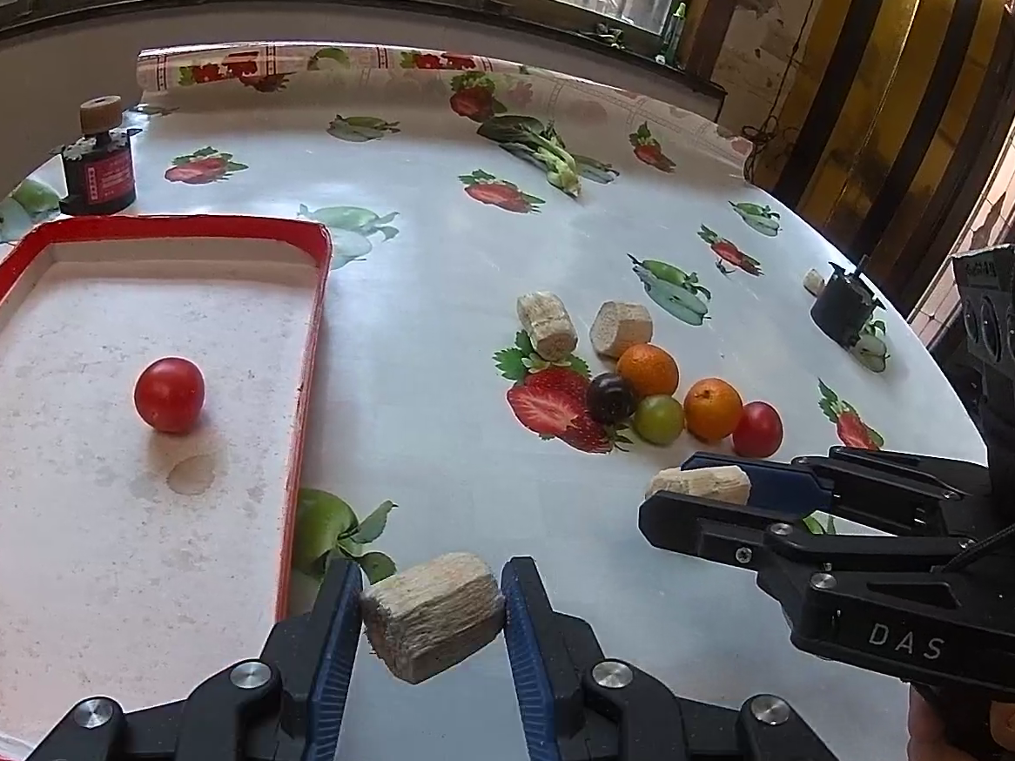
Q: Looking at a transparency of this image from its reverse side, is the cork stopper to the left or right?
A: right
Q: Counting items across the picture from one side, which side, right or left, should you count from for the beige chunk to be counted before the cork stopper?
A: right
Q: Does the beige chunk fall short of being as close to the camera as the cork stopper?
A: no
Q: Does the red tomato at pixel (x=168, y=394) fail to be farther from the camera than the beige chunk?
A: no
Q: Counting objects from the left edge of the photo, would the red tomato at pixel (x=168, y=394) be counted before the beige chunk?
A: yes
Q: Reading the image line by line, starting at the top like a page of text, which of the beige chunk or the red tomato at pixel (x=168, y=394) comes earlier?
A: the red tomato
